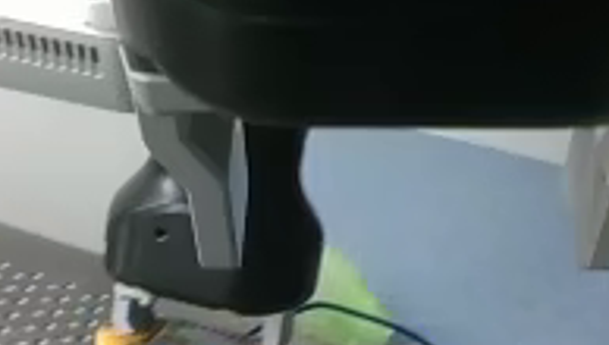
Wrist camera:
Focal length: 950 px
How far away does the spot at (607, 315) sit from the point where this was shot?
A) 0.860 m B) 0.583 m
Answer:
A)
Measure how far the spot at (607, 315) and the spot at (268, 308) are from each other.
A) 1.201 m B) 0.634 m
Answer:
B)
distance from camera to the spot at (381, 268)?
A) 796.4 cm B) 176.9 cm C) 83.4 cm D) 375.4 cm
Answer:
C)
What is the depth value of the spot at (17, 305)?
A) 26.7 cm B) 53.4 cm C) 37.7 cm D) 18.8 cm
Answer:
B)
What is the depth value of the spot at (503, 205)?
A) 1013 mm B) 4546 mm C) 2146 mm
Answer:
A)
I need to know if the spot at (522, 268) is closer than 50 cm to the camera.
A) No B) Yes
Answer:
A)
